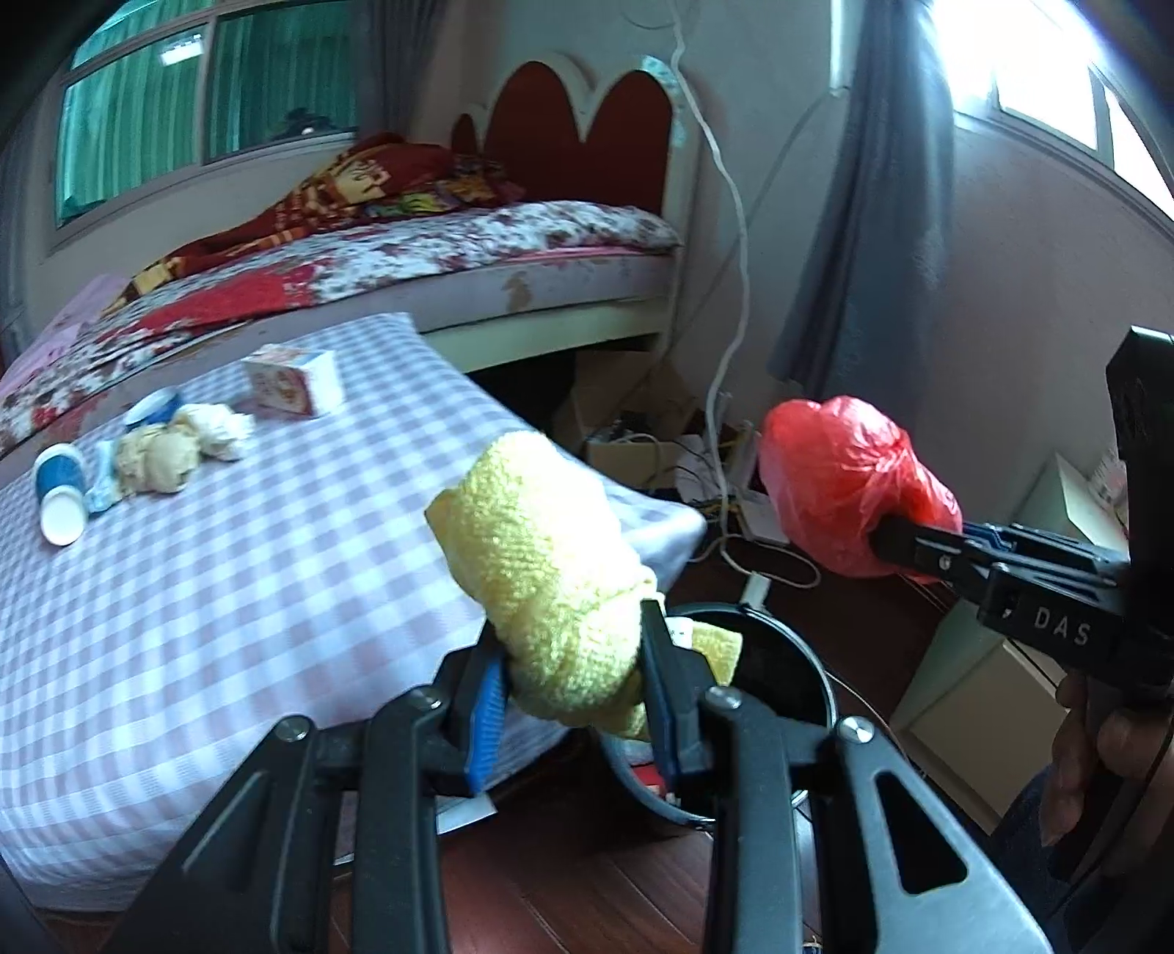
The small carton at <294, 382> is placed, relative to the red bag at <852, 485>, to the left in this shot.
With the red bag at <852, 485> as reference, camera depth of the black trash bin at <793, 661>: farther.
To reach the rolled yellow towel at <544, 566>, the red bag at <852, 485> would have to move horizontally in the image, toward the left.
the red bag at <852, 485> is the destination; in depth from the camera, the small carton at <294, 382> goes closer
Relative to the rolled yellow towel at <544, 566>, the black trash bin at <793, 661> is, in the camera's directions, 24 centimeters right, 16 centimeters down and 31 centimeters forward.
